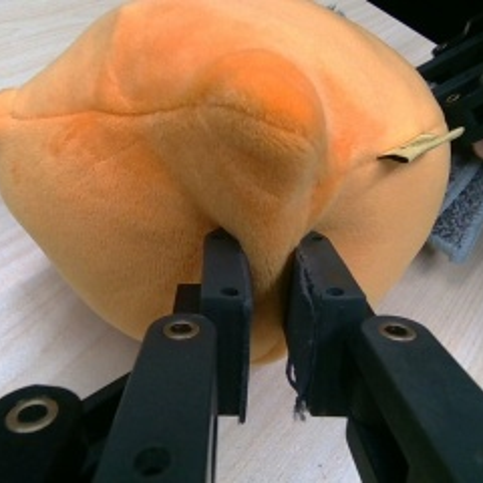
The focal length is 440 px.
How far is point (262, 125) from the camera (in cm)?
8.0
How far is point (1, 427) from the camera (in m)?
0.06
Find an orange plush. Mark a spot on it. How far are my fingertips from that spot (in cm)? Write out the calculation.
Where the fingertips would meet: pixel (265, 266), depth ≈ 11.2 cm
Orange plush: pixel (212, 115), depth ≈ 8.3 cm
Forward = object depth - fingertip depth = 8.3 - 11.2 = -2.9 cm
Right of the fingertips ≈ -1.3 cm
Down from the fingertips ≈ -3.1 cm
Straight-line distance = √(forward² + right² + down²) = √((-2.9)² + (-1.3)² + (-3.1)²) = 4.4 cm
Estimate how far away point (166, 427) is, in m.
0.05
